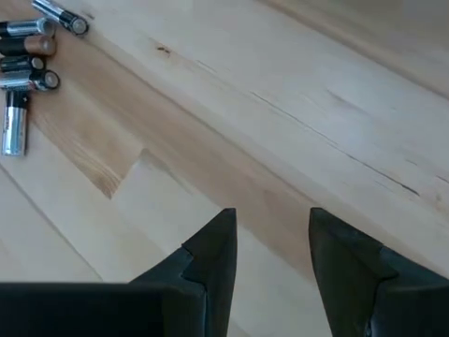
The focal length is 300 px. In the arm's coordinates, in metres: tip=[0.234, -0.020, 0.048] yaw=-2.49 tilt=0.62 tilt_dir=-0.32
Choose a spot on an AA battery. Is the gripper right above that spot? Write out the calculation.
AA battery: at (26, 80)
Going straight down, the gripper lands at: (300, 220)
Offset right in the image ≈ -0.195 m
Offset up in the image ≈ 0.100 m
Image right, in the arm's axes = (cos(yaw), sin(yaw)) = (cos(-2.49), sin(-2.49)) = (-0.795, -0.606)
Image up, in the arm's axes = (-sin(yaw), cos(yaw)) = (0.606, -0.795)
Move = offset right * image right + offset up * image up = -0.195 * (-0.795, -0.606) + 0.100 * (0.606, -0.795) = (0.216, 0.039) m
Goal = tip + move = (0.234, -0.020) + (0.216, 0.039) = (0.450, 0.019) m
Distance to move = sqrt(0.216^2 + 0.039^2) = 0.219 m
Lined up (within 0.02 m)? 0.219 >= 0.02, so no
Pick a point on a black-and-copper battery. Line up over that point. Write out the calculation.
Black-and-copper battery: at (36, 45)
Going straight down, the gripper lands at: (300, 220)
Offset right in the image ≈ -0.189 m
Offset up in the image ≈ 0.127 m
Image right, in the arm's axes = (cos(yaw), sin(yaw)) = (cos(-2.49), sin(-2.49)) = (-0.795, -0.606)
Image up, in the arm's axes = (-sin(yaw), cos(yaw)) = (0.606, -0.795)
Move = offset right * image right + offset up * image up = -0.189 * (-0.795, -0.606) + 0.127 * (0.606, -0.795) = (0.227, 0.014) m
Goal = tip + move = (0.234, -0.020) + (0.227, 0.014) = (0.461, -0.006) m
Distance to move = sqrt(0.227^2 + 0.014^2) = 0.227 m
Lined up to begin with (within 0.02 m)? 0.227 >= 0.02, so no
